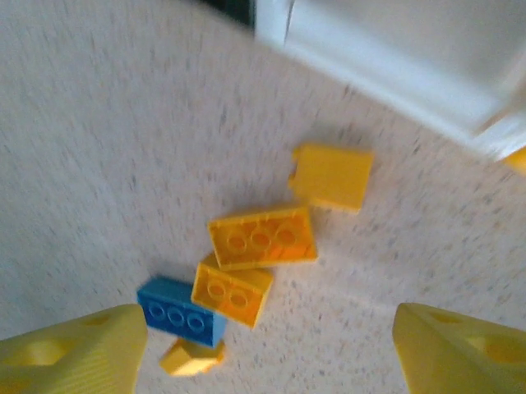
Input: Passing an item from the spot of the yellow brick @ (273, 235) to the spot of the blue lego @ (170, 312), which image direction does it move: right or left?
Output: left
Input: If the yellow brick @ (273, 235) is towed to the left on screen, is it being pulled toward the blue lego @ (170, 312)?
Output: yes
